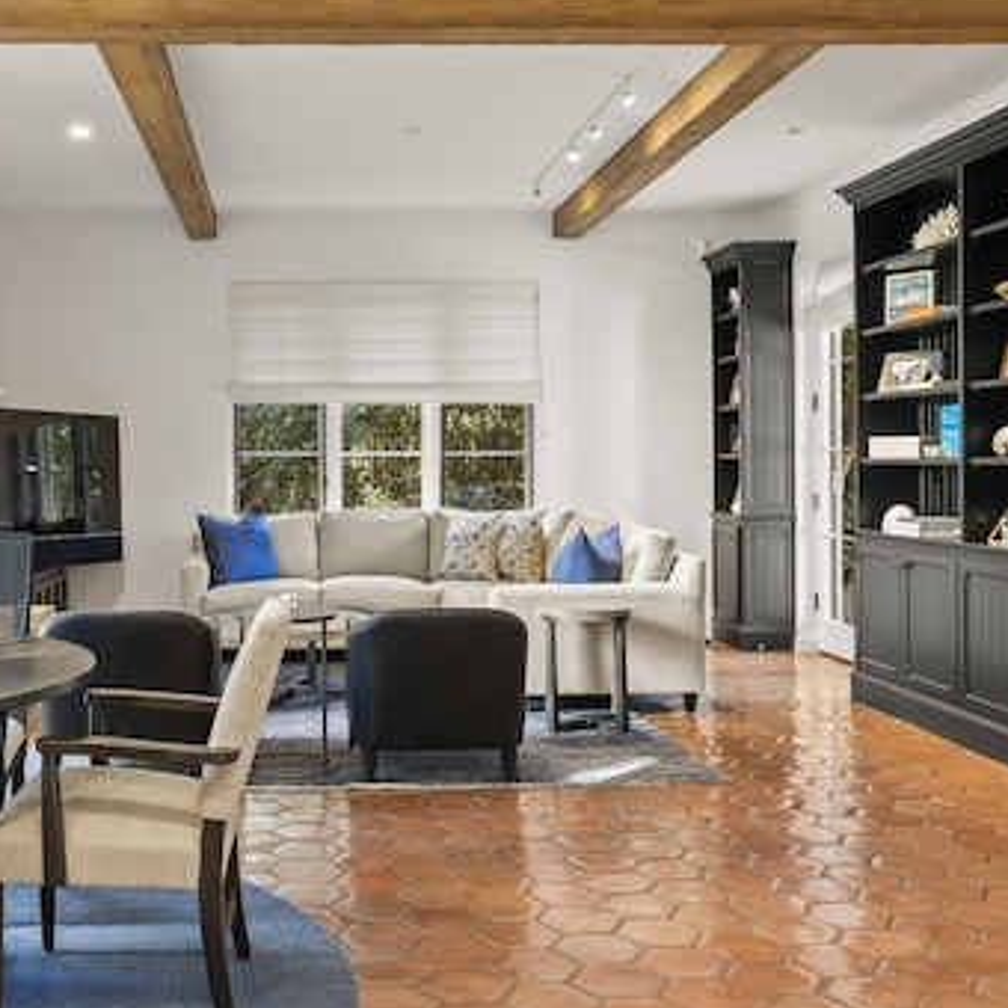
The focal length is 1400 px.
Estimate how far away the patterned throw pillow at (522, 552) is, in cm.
804.7
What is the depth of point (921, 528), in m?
6.039
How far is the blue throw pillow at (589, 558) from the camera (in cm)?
688.7
